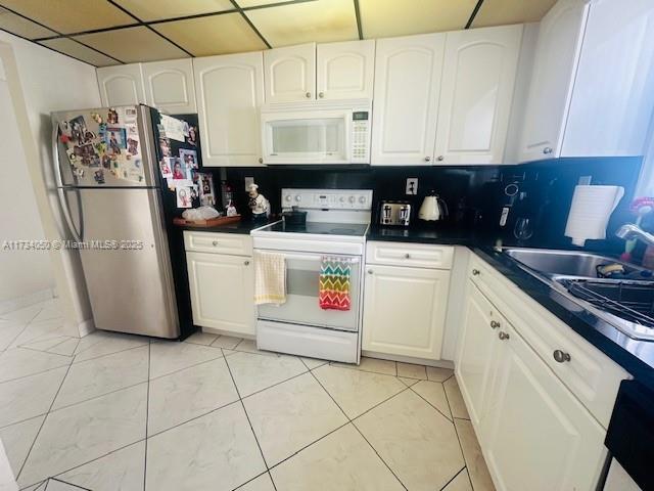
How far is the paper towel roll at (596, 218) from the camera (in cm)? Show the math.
Edge pixels: (583, 184), (583, 246)
Real span ~ 28.2 cm
Apparent span = 246 - 184 = 62 px
Focal length ~ 260 px
Depth = focal length * real span / apparent span = 260 * 28.2 / 62 = 118.3 cm
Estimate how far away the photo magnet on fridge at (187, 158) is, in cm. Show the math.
Edge pixels: (189, 149), (189, 168)
Real span ~ 13.9 cm
Apparent span = 168 - 149 = 19 px
Depth = focal length * real span / apparent span = 260 * 13.9 / 19 = 190.2 cm
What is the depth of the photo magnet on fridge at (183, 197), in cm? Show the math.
Edge pixels: (183, 186), (183, 208)
Real span ~ 16.2 cm
Apparent span = 208 - 186 = 22 px
Depth = focal length * real span / apparent span = 260 * 16.2 / 22 = 191.5 cm
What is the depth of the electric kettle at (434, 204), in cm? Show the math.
Edge pixels: (432, 190), (432, 221)
Real span ~ 21.7 cm
Apparent span = 221 - 190 = 31 px
Depth = focal length * real span / apparent span = 260 * 21.7 / 31 = 182.0 cm
